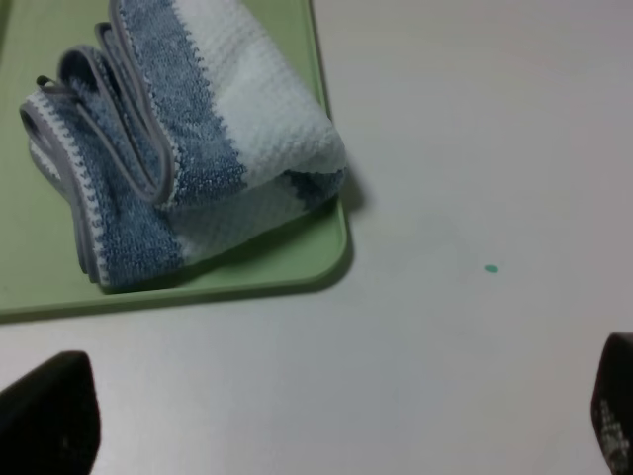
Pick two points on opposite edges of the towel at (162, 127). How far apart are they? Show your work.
Real size: about 18.5 cm
Edge pixels: (48, 179), (293, 69)
Size in the image = sqrt((293 - 48)^2 + (179 - 69)^2) = 269 px
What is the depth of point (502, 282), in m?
0.390
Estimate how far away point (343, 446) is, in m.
0.337
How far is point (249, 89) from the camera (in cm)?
39.0
